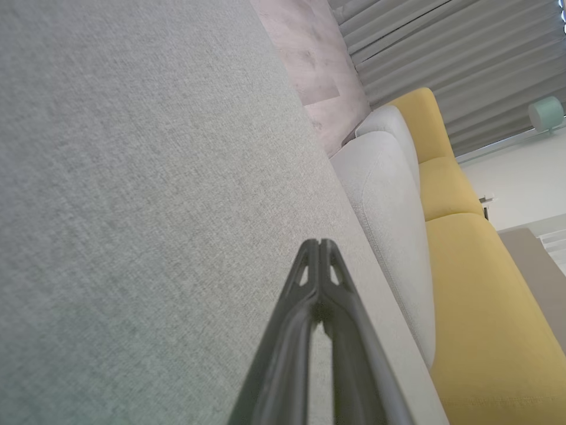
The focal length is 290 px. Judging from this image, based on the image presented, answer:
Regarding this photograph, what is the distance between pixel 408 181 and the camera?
116.4cm

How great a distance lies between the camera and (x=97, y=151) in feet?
0.42

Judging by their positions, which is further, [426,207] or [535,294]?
[426,207]

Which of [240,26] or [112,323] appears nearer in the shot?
[112,323]

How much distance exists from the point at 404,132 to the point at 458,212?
0.79 metres

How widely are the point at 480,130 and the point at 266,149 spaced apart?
12.043ft

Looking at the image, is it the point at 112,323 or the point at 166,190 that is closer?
the point at 112,323

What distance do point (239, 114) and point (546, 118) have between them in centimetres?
335.5

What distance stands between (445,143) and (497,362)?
7.371ft

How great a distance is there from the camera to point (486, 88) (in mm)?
2846

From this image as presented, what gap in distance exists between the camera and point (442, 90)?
9.881 feet

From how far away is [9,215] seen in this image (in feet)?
0.33

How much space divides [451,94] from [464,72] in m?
0.23

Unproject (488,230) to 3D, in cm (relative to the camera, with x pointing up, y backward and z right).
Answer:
(-8.6, -129.3, 100.4)

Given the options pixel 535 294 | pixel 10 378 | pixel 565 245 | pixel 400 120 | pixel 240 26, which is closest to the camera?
pixel 10 378

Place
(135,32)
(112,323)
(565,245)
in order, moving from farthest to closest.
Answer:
(565,245) > (135,32) > (112,323)

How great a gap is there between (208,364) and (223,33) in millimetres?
256

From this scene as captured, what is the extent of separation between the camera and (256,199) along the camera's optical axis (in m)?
0.20

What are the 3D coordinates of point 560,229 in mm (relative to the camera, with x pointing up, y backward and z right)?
(-95, -1498, 1654)

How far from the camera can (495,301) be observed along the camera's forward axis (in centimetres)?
87.1

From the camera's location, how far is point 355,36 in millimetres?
3122

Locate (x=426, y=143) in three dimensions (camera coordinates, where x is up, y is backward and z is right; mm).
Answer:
(626, -2499, 1297)

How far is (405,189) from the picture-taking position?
102.0cm
